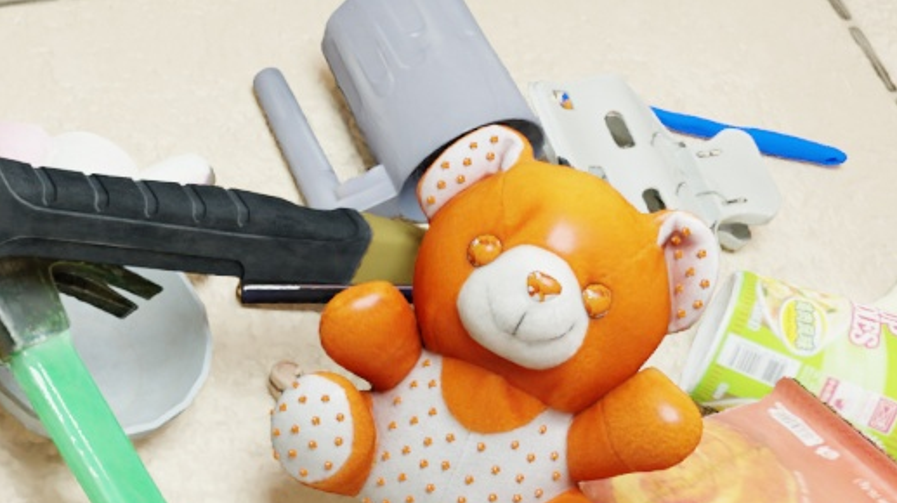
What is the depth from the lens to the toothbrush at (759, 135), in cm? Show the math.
Opposite edges: (653, 111), (846, 160)
Actual size parallel to the image plane ≈ 11.5 cm
Apparent size = sqrt((846 - 653)^2 + (160 - 111)^2) = 199 px
Focal length ≈ 1590 px
Distance from the camera = focal length * actual size / apparent size = 1590 * 11.5 / 199 = 91.9 cm
